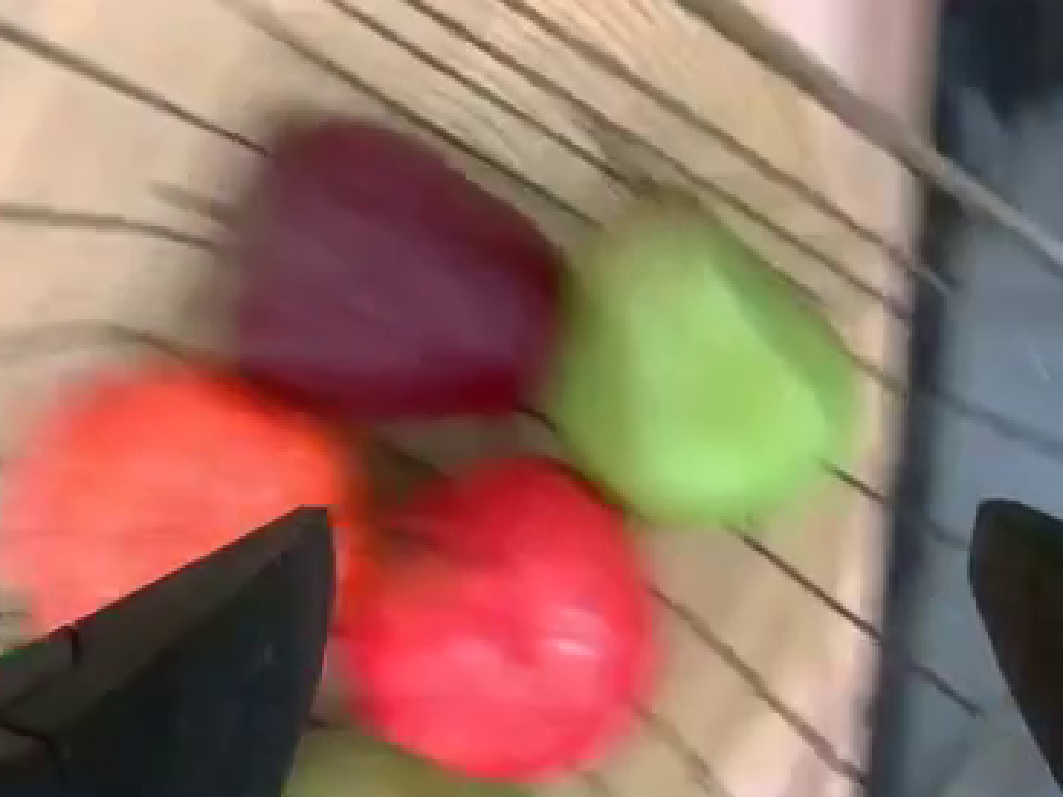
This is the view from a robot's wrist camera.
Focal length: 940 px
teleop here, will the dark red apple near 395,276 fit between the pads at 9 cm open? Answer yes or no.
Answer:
yes
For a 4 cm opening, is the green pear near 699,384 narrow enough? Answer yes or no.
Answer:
no
